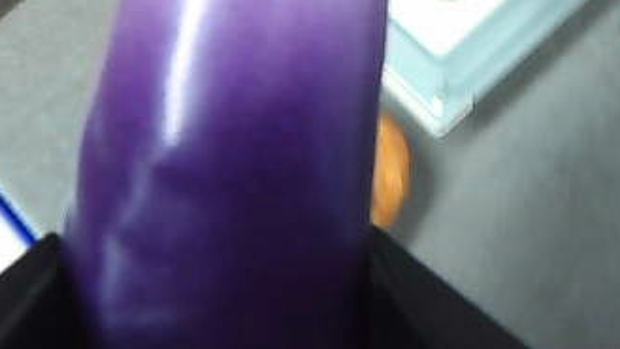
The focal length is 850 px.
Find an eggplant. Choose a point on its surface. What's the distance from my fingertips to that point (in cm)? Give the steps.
Where the fingertips would meet: at (214, 258), depth ≈ 12.3 cm
Eggplant: at (240, 93), depth ≈ 9.6 cm
Ahead = object depth - fingertip depth = 9.6 - 12.3 = -2.7 cm
Right of the fingertips ≈ 0.3 cm
Down from the fingertips ≈ -2.5 cm
Straight-line distance = √(ahead² + right² + down²) = √((-2.7)² + 0.3² + (-2.5)²) = 3.7 cm
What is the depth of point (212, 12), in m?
0.097
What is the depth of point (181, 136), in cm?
9.6
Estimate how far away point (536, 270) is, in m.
0.355
